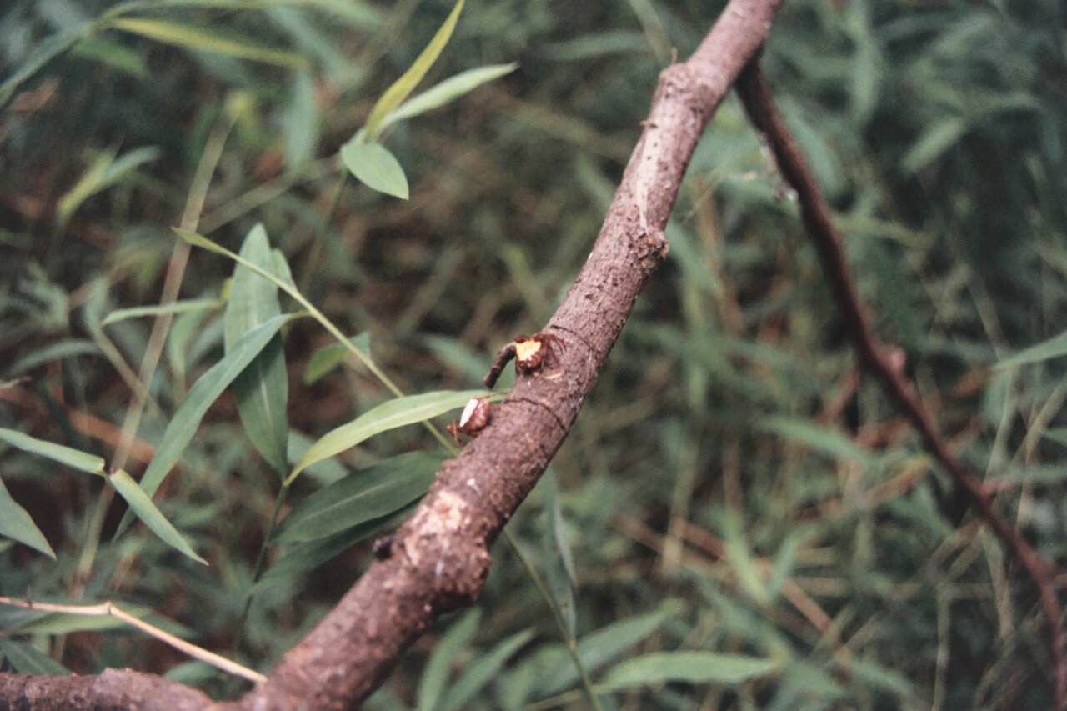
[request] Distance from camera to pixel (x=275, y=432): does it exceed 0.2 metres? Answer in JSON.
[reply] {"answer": true}
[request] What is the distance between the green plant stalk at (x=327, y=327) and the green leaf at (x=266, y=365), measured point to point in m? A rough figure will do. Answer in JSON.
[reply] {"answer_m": 0.03}
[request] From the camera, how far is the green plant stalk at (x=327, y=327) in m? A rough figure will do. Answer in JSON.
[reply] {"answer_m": 0.28}
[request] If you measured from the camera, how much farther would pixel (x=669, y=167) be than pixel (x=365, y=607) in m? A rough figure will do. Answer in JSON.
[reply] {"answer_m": 0.08}
